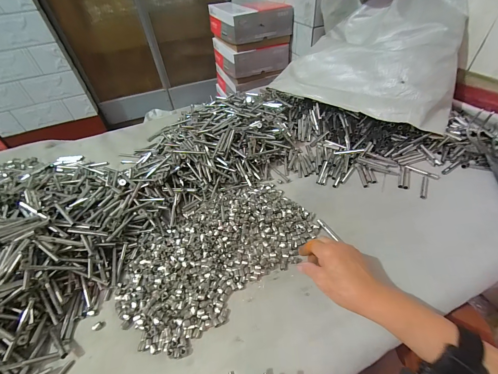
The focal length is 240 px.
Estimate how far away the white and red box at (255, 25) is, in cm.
119.3
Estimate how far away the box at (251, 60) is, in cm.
129.7
